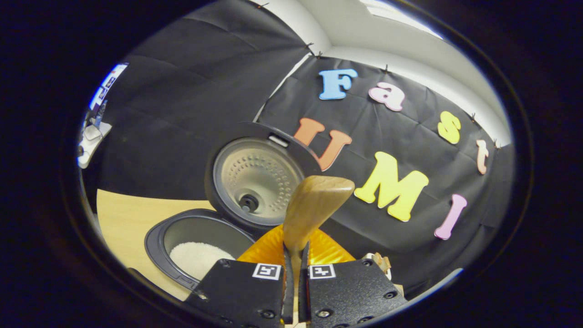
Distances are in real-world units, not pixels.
[request] What's the as-the-crow-flies distance from pixel (209, 184) to pixel (361, 71)? A rough figure will do.
[reply] Just about 118 cm.
[request] What's the depth to pixel (361, 71)? A rough figure will do.
[reply] Roughly 76 cm from the viewpoint.
[request] Is pixel (262, 100) set back farther from the camera than pixel (209, 184)? (yes/no)
[reply] Yes
[request] Which of pixel (388, 107) or pixel (331, 210) is the shorter distance from the camera?
[reply] Pixel (331, 210) is closer to the camera.
[request] Let me know the depth of pixel (342, 123). A rough figure will do.
[reply] Close to 76 cm.
[request] What's the range from the camera to pixel (173, 176)? A rough figure will do.
[reply] It's 73 cm away.
